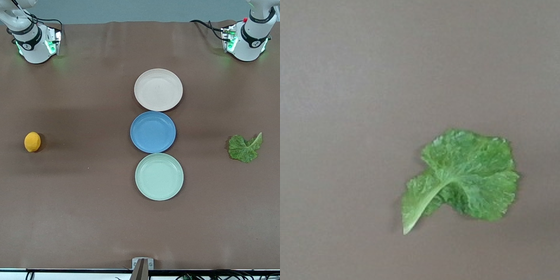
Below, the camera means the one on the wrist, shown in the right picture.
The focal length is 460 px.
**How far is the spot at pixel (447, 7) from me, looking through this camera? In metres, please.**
0.593

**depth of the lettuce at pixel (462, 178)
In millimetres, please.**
591

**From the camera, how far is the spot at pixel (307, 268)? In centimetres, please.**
62.2

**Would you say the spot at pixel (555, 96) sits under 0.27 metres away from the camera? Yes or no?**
no

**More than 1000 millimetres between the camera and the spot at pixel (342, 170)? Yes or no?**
no

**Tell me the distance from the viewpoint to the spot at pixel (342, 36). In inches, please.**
23.6

